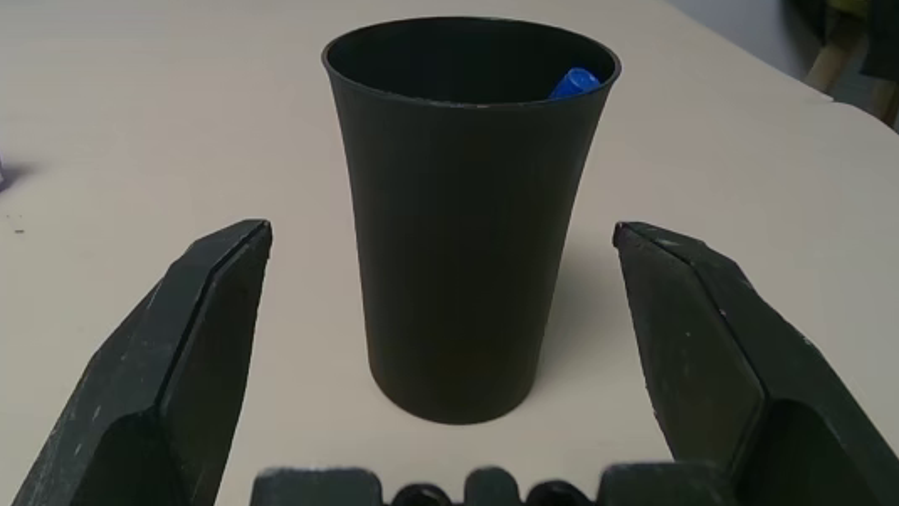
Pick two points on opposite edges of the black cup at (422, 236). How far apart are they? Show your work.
Physical span ≈ 13.4 cm
Opposite edges: (380, 389), (484, 17)
Span in pixels = sqrt((484 - 380)^2 + (389 - 17)^2) = 386 px
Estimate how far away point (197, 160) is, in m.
0.40
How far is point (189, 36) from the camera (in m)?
0.65
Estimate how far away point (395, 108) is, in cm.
16.5
